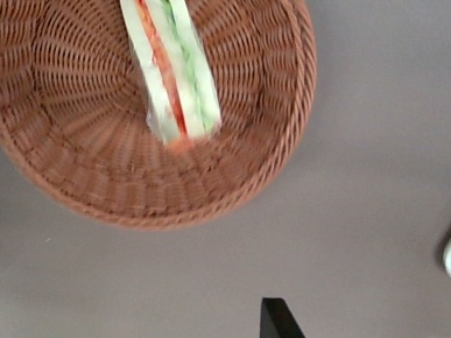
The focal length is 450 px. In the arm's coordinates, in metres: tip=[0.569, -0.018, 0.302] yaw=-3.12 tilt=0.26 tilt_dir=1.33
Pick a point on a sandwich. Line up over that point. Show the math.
Sandwich: at (169, 57)
Where the gripper would land: (164, 127)
Offset right in the image ≈ 0.003 m
Offset up in the image ≈ 0.044 m
Image right, in the arm's axes = (cos(yaw), sin(yaw)) = (cos(-3.12), sin(-3.12)) = (-1.000, -0.022)
Image up, in the arm's axes = (-sin(yaw), cos(yaw)) = (0.022, -1.000)
Move = offset right * image right + offset up * image up = 0.003 * (-1.000, -0.022) + 0.044 * (0.022, -1.000) = (-0.002, -0.044) m
Target = tip + move = (0.569, -0.018) + (-0.002, -0.044) = (0.567, -0.062) m
Distance to move = sqrt((-0.002)^2 + (-0.044)^2) = 0.044 m
Lined up already (within 0.02 m)? 0.044 >= 0.02, so no
